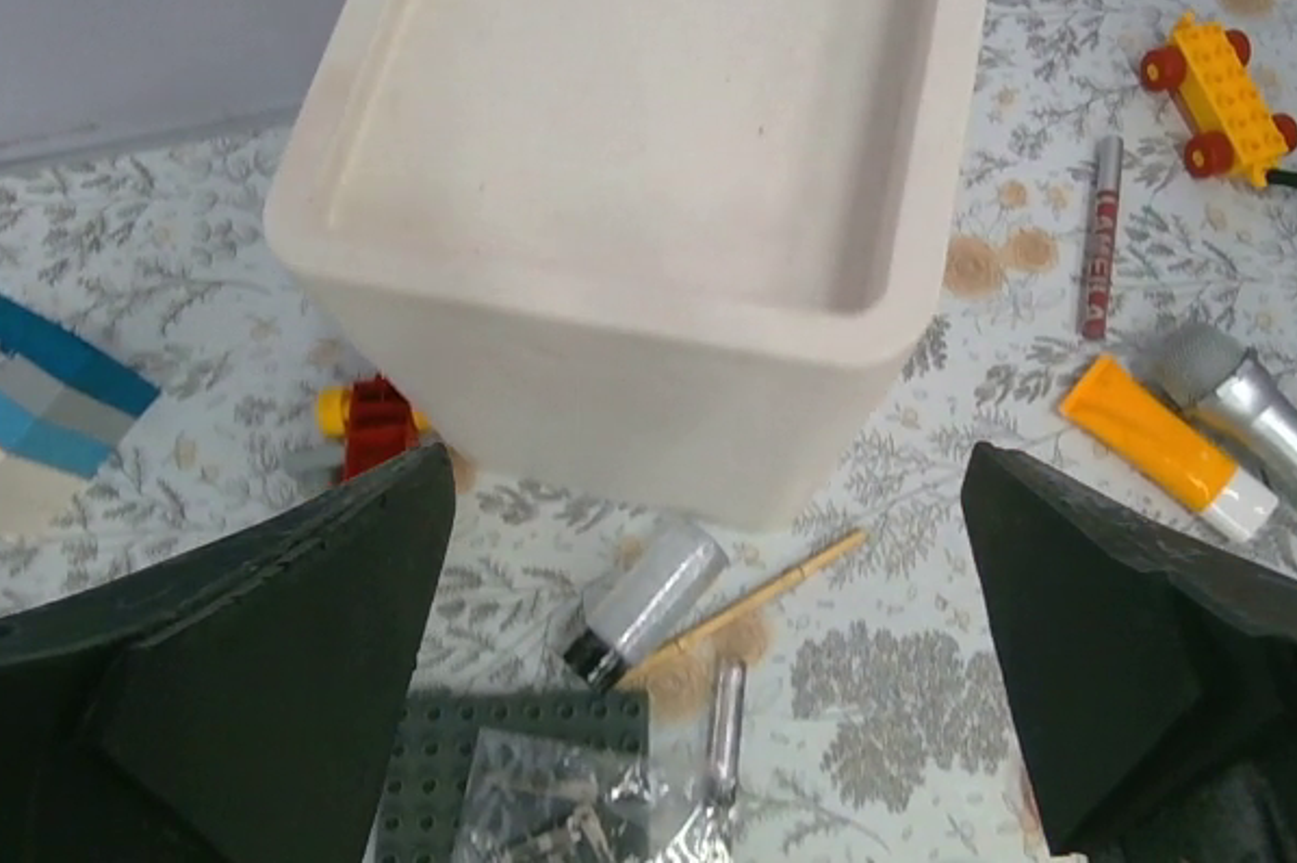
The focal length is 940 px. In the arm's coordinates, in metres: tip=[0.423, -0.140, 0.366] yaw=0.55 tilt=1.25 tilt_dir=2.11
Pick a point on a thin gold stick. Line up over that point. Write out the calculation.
Thin gold stick: at (851, 538)
Going straight down, the gripper lands at: (680, 643)
Offset right in the picture ≈ 0.088 m
Offset up in the picture ≈ 0.052 m
Picture right, in the arm's axes = (cos(yaw), sin(yaw)) = (cos(0.55), sin(0.55)) = (0.853, 0.523)
Picture up, in the arm's axes = (-sin(yaw), cos(yaw)) = (-0.523, 0.853)
Move = offset right · picture right + offset up · picture up = 0.088 · (0.853, 0.523) + 0.052 · (-0.523, 0.853) = (0.048, 0.090) m
Goal = tip + move = (0.423, -0.140) + (0.048, 0.090) = (0.471, -0.050) m
Length of the move = √(0.048² + 0.090²) = 0.102 m
Lined up before the move (within 0.02 m)? 0.102 ≥ 0.02, so no
